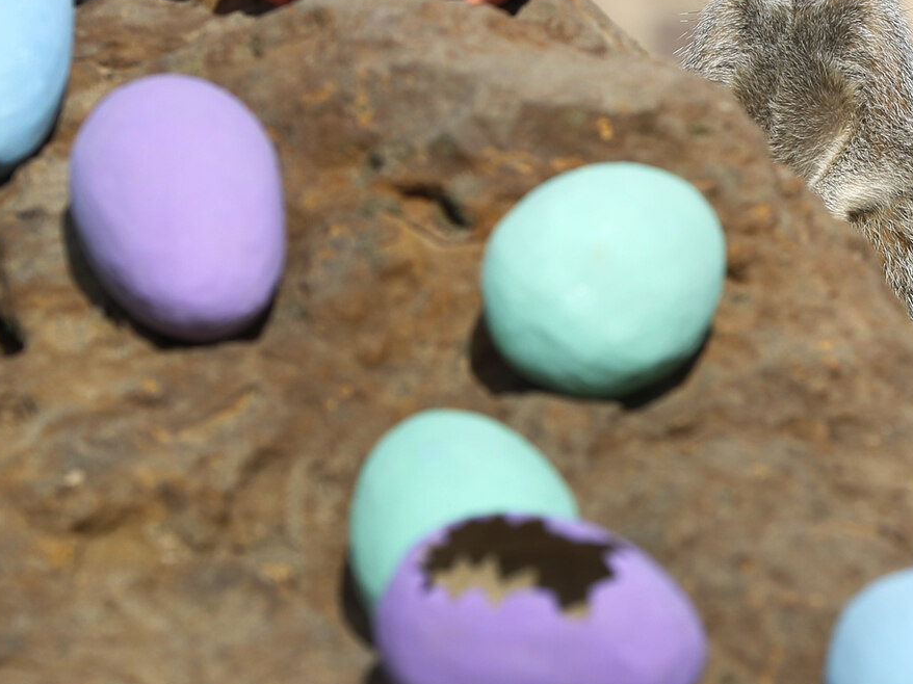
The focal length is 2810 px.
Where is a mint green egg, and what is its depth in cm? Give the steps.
Location: (603, 280)
Endpoints: (497, 347), (711, 210)
Size in the image = sqrt((711 - 497)^2 + (347 - 210)^2) = 254 px
Real size ≈ 7.8 cm
Depth = focal length * real size / size in the image = 2810 * 7.8 / 254 = 86.3 cm
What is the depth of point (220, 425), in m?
0.87
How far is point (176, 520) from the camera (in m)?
0.86
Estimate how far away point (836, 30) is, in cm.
131.6
